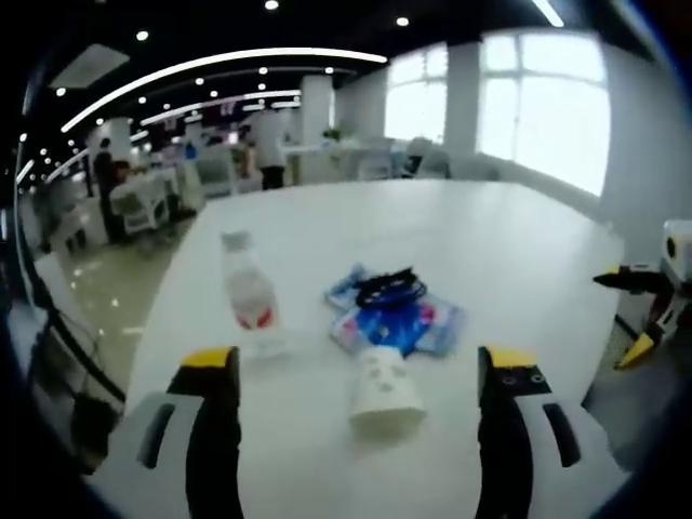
What depth does the camera see the point at 535,226 at?
Answer:
0.74 m
What depth does the camera see the point at 303,72 at?
Answer:
4.22 m
What depth does the camera see the point at 483,118 at?
Answer:
2.27 m
What depth does the camera see the point at 413,433 at?
Answer:
0.19 m
What depth does the camera see the point at 475,369 at?
Answer:
0.25 m
What depth does the camera see the point at 203,140 at?
Answer:
2.22 m
From where this photo was taken, how far away is the point at 331,143?
Answer:
3.32 m
How far does the point at 331,143 sit from the point at 303,72?
Answer:
2.97 m
